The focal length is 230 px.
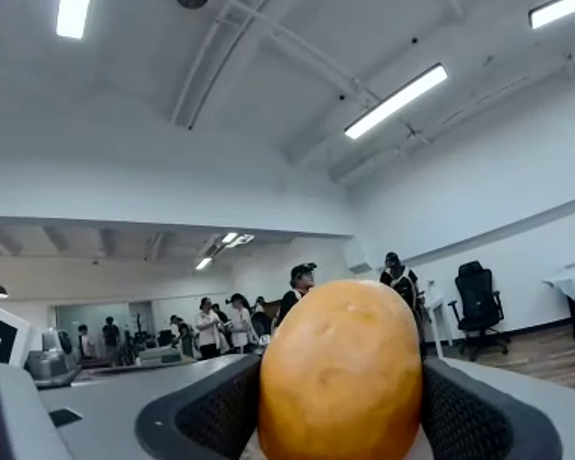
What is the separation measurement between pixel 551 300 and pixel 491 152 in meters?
2.18

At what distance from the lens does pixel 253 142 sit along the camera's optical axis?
11.179ft

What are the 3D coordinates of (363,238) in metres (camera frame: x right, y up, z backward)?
(1.411, -0.146, -4.100)

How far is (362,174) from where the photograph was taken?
159.36 inches

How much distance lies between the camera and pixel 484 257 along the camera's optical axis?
240.3cm

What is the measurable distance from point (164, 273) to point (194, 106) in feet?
19.77

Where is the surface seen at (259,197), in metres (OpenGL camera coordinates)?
(-0.379, 0.436, -3.129)

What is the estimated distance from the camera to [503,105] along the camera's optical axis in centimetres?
213.4

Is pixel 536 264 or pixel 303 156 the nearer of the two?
pixel 536 264

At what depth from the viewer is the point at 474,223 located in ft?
8.29

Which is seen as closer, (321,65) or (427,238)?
(321,65)

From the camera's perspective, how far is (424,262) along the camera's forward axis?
3.15m

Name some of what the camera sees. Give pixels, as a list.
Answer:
- food (342, 388)

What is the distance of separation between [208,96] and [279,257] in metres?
4.56

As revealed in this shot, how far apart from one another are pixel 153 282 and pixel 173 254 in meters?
1.05

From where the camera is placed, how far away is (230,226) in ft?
9.02

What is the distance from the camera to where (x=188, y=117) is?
274.0 cm

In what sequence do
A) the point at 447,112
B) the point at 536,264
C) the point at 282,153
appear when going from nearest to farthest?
the point at 536,264 < the point at 447,112 < the point at 282,153
